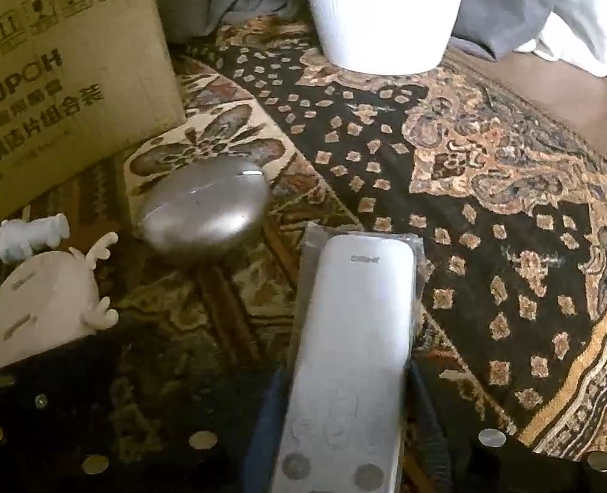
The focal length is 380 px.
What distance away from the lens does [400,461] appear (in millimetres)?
89

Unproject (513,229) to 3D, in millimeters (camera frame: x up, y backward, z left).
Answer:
(9, -153, -96)

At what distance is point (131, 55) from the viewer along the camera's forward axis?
0.19 meters

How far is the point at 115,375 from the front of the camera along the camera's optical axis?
13.0 cm

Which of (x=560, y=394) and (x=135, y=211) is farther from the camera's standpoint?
(x=135, y=211)

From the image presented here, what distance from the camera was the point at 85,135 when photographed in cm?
20.8

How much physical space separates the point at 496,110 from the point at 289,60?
0.17m

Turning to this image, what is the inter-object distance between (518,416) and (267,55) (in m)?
0.32

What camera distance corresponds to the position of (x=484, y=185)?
17.4cm

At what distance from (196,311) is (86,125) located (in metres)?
0.15

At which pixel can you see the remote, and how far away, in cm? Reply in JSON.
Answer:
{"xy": [342, 417], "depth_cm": 9.9}

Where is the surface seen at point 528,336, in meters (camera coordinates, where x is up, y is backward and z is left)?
(-0.033, -0.120, -0.084)

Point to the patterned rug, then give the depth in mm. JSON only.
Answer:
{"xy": [552, 247], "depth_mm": 144}

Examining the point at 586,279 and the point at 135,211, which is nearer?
the point at 586,279

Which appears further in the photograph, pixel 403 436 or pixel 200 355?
pixel 200 355

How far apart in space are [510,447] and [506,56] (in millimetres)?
352

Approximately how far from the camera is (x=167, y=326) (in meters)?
0.14

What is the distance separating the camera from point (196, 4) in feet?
0.97

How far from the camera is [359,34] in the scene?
0.24 metres
